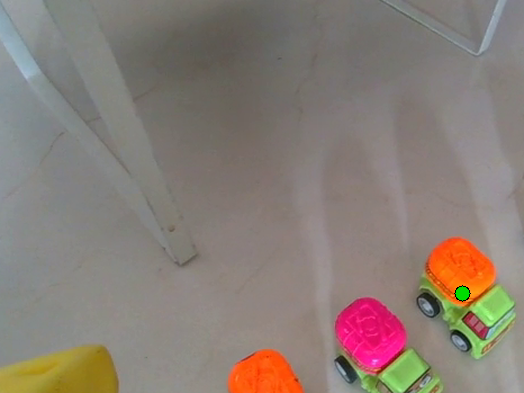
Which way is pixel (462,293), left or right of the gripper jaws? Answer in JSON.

{"result": "right"}

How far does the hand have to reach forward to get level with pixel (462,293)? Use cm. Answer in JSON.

{"result_cm": 9.3}

